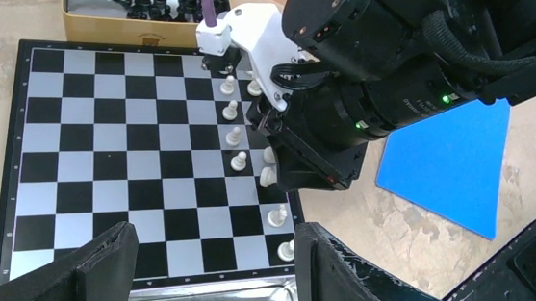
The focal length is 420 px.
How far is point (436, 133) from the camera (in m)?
0.543
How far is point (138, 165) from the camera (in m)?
0.406
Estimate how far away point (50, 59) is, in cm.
43.8
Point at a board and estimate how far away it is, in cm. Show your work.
Location: (117, 158)
Endpoints: (4, 162), (259, 176)
Size in the image = sqrt((259 - 4)^2 + (176 - 162)^2) = 255 px
Physical size ≈ 24.3 cm
Distance = focal length * physical size / size in the image = 420 * 24.3 / 255 = 40.0 cm
